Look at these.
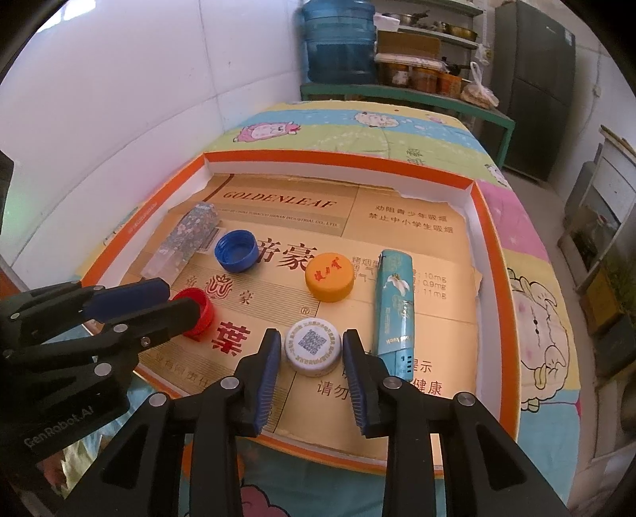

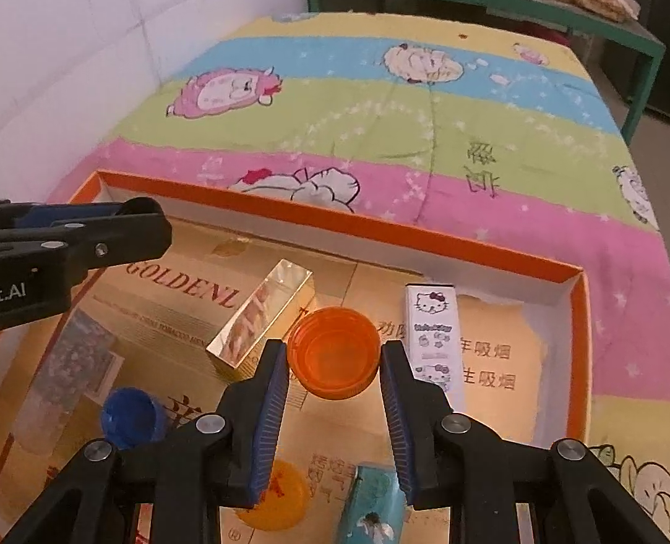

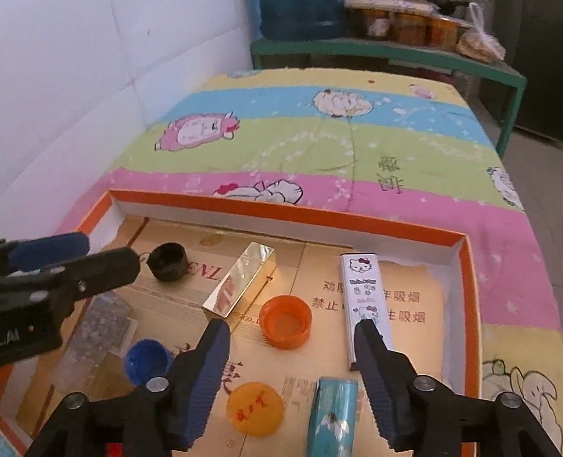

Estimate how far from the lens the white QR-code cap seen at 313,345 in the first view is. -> ~4.7 inches
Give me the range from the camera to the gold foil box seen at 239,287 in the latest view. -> ~6.9 inches
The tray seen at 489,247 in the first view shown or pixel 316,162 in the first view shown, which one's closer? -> The tray seen at 489,247 in the first view shown
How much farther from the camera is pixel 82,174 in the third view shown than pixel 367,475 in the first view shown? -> 9.2 inches
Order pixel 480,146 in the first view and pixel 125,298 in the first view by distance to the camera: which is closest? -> Pixel 125,298 in the first view
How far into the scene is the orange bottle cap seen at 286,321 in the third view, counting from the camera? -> ~6.8 inches
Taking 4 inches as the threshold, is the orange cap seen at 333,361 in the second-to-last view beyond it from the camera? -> Yes
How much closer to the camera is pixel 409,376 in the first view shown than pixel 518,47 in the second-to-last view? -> 11.1 inches
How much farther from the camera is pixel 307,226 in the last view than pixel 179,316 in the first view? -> 3.9 inches
